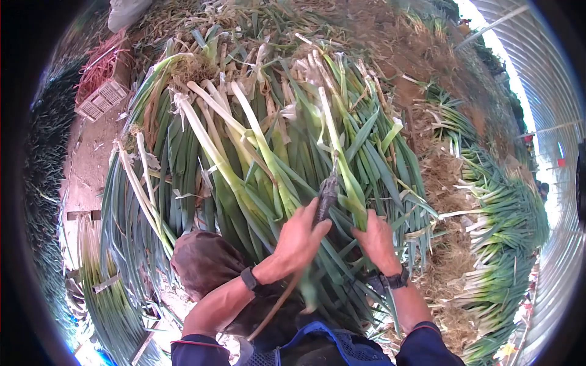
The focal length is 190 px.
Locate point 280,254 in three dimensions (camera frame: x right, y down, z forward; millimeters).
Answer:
(-45, 122, 318)

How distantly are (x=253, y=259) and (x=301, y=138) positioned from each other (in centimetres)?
38.7

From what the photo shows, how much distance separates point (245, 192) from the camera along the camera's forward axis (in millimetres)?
463

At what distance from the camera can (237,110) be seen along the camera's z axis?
1.843 feet

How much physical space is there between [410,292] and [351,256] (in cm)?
22.8

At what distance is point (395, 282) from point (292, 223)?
0.855 feet

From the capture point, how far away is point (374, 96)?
0.652m

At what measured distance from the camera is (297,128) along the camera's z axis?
1.861 ft

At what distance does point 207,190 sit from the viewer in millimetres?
481

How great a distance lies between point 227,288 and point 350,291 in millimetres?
319

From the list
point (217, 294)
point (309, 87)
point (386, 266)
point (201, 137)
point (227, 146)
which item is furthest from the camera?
point (309, 87)

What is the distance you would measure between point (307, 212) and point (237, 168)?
0.276m

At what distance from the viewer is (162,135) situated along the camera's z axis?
412 millimetres

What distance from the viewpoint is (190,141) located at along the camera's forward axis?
0.454m

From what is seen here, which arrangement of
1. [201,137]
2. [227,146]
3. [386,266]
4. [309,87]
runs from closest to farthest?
1. [386,266]
2. [201,137]
3. [227,146]
4. [309,87]

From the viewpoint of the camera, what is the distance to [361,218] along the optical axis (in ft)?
1.425

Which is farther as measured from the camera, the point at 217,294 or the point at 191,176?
the point at 191,176

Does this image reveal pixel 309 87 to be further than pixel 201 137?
Yes

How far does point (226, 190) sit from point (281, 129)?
254 mm

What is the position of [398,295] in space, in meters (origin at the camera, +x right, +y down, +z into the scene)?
(0.208, 0.249, 0.333)

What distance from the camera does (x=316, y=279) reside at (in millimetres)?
442

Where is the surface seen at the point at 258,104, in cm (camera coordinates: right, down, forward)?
(-16.3, -27.6, 58.0)

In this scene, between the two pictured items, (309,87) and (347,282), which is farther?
(309,87)
